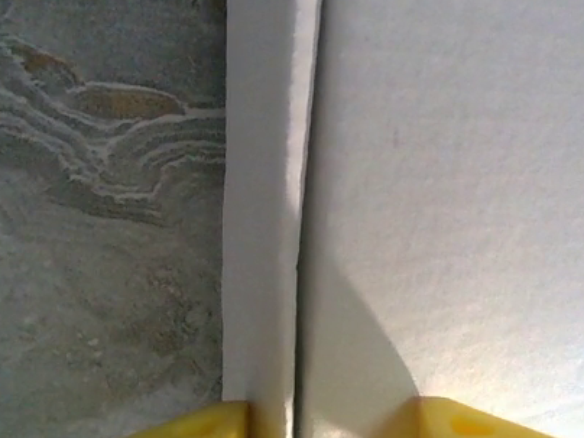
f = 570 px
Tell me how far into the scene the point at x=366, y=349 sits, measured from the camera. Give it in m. About 0.089 metres
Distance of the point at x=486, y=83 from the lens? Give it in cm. About 8.7 centimetres
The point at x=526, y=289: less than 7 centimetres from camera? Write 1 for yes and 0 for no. 0
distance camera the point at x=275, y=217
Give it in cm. About 7.9 centimetres
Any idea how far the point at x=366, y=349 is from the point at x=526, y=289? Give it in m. About 0.039 metres
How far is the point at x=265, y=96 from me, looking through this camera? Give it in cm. About 8.0 centimetres
